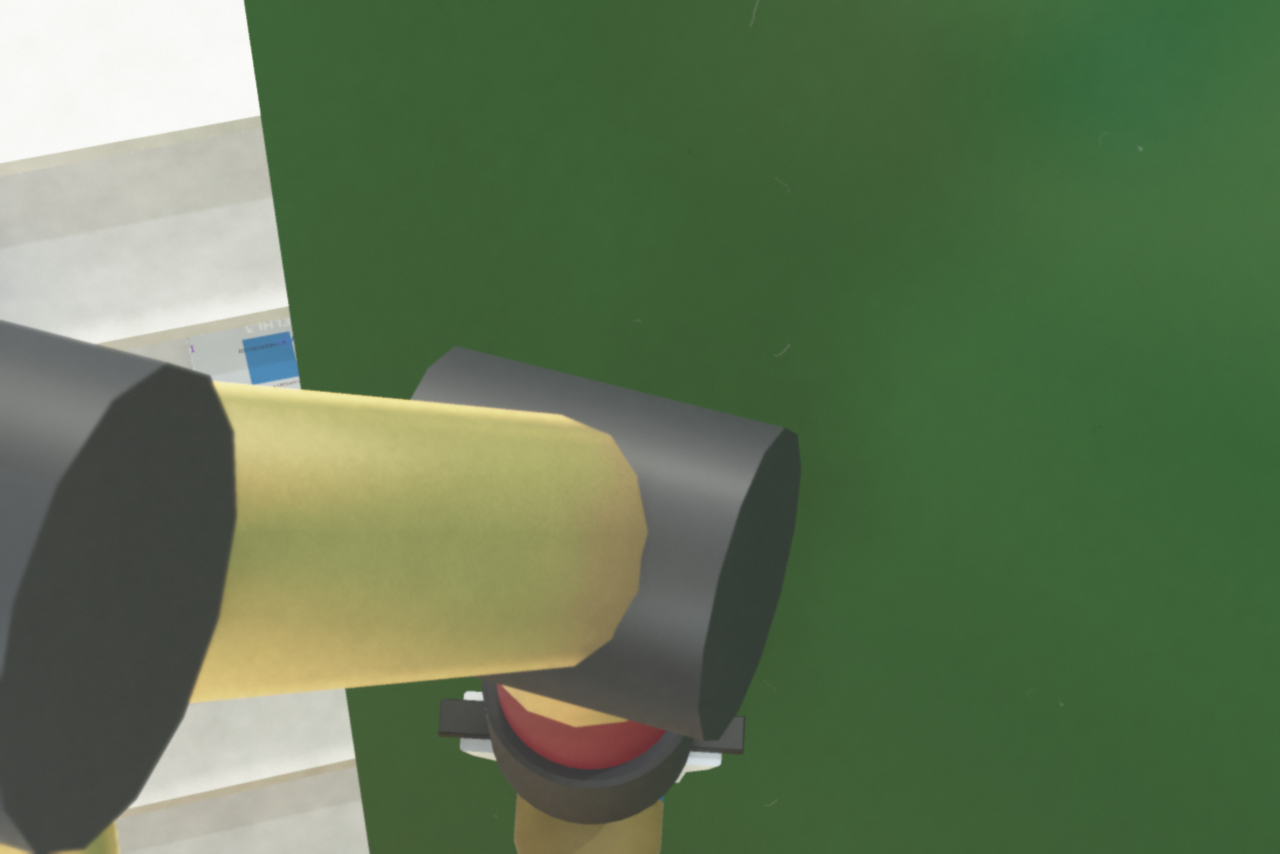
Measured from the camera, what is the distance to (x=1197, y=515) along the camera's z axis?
1013 millimetres

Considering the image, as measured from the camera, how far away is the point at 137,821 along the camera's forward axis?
216.3 centimetres

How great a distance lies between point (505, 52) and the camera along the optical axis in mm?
1062

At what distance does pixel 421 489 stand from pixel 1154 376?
0.47m

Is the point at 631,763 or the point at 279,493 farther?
the point at 631,763

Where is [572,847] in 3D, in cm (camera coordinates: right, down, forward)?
(-2.1, 13.2, 91.3)

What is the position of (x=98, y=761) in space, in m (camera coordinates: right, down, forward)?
(-0.084, 0.052, 0.453)

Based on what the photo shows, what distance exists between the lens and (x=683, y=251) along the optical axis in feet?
3.54

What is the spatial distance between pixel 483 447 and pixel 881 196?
41.6 cm

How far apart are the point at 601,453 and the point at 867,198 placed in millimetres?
359

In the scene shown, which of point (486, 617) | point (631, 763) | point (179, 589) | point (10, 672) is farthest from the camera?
point (631, 763)

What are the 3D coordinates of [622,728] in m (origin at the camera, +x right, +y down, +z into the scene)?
(-0.005, 0.082, 0.789)

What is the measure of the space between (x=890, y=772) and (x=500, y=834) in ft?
0.96

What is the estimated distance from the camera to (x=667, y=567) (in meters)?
0.67

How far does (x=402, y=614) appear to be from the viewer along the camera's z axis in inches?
22.21

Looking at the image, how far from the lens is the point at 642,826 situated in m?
0.92

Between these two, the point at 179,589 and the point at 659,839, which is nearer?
the point at 179,589

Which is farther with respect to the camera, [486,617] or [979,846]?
[979,846]

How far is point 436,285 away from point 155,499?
2.409 ft

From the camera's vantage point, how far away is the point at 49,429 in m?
0.42

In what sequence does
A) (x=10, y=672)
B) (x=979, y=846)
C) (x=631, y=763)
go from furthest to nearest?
(x=979, y=846)
(x=631, y=763)
(x=10, y=672)

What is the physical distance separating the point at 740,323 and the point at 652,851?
0.783 feet

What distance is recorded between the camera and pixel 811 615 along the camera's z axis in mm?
1181
